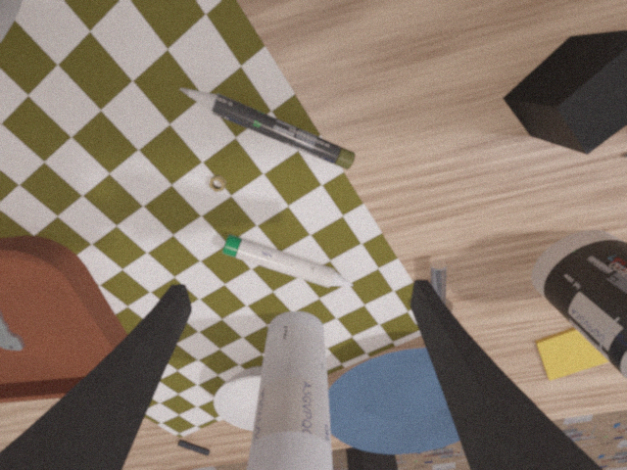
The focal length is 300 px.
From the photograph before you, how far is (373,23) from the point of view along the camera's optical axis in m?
0.161

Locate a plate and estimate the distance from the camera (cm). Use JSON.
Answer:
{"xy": [391, 405], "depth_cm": 33.1}

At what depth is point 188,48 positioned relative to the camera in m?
0.165

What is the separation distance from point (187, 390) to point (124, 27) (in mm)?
321

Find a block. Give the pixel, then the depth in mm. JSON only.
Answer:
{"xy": [576, 92], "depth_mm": 138}

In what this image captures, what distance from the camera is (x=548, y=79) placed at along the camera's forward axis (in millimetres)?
157

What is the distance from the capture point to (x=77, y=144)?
0.189 metres

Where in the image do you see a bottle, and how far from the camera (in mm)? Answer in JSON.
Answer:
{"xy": [293, 399], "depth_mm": 194}

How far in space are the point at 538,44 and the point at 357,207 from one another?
137 millimetres

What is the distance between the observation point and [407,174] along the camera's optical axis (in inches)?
7.99

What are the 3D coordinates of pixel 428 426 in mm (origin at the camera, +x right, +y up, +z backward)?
(133, -221, -344)

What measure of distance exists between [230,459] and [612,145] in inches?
20.08

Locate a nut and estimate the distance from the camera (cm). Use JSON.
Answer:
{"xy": [215, 186], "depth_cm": 20.2}

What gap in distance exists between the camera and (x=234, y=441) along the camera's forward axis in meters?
0.371

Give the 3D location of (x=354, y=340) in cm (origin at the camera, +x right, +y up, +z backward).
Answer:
(3.9, -10.0, -28.3)

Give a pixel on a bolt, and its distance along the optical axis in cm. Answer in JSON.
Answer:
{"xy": [440, 281], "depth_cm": 22.8}

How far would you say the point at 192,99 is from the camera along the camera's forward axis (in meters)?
0.177

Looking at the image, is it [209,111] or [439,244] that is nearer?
[209,111]

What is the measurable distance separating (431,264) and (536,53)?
0.144 meters

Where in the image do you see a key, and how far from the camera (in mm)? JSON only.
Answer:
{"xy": [9, 337], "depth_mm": 265}

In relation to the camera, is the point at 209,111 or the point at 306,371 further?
the point at 306,371

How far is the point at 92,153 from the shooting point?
192 millimetres

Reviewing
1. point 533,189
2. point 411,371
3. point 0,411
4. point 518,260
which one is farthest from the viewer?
point 0,411
